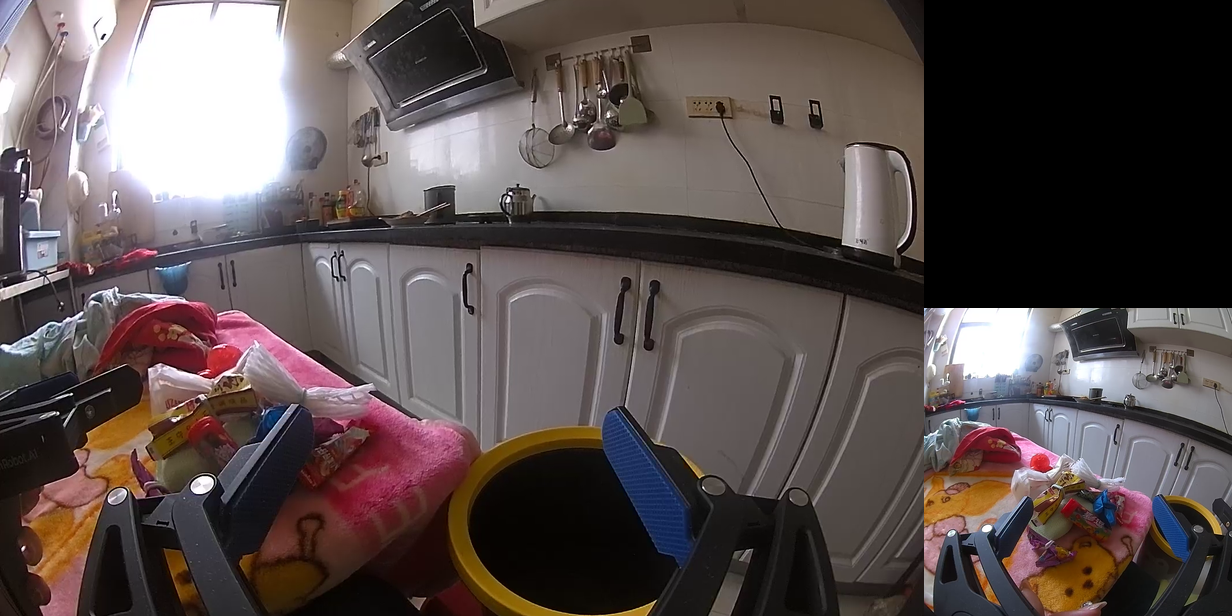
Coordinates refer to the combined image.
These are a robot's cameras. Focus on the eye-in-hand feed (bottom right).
Please report the distance between the lens and the pink-and-yellow blanket at 972,498. Report lengths in centimeters. Return JSON.
Answer: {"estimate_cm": 27.1}
depth of the purple wrapper at 1053,552
Report lengths in centimeters. Return JSON.
Answer: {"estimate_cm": 17.4}
What's the depth to the red cloth at 984,443? Report lengths in centimeters. Return JSON.
Answer: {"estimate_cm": 38.3}
Roughly how far is the white plastic bag at 1029,478 from the red cloth at 984,443 in the actual scene? Report lengths in centimeters. Return JSON.
Answer: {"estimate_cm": 25.9}
